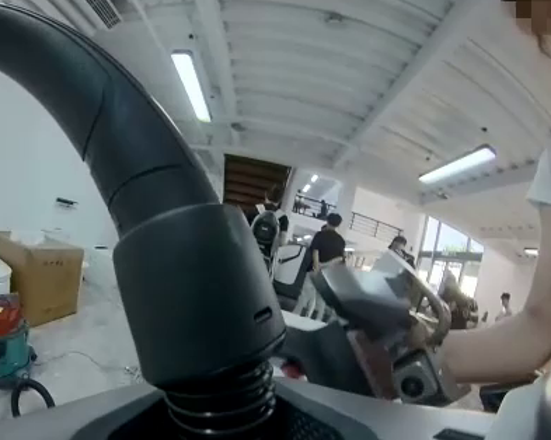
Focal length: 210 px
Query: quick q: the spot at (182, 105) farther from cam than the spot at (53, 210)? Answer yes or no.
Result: yes
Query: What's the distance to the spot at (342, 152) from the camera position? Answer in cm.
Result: 336
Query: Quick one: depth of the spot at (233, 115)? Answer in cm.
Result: 284
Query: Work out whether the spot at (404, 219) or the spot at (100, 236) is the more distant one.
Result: spot at (404, 219)
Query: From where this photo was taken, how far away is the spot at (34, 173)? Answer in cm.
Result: 132
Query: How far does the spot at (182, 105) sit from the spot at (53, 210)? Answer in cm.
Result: 231
